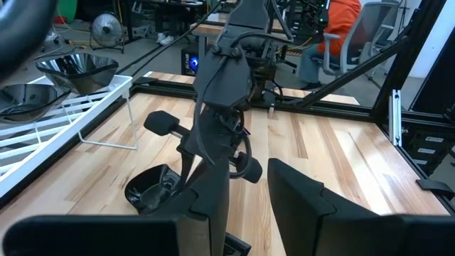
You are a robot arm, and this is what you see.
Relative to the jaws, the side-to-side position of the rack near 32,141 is 24 centimeters to the left.
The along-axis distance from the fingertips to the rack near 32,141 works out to 14 centimeters.
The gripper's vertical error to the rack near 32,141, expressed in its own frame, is 5 centimeters down.
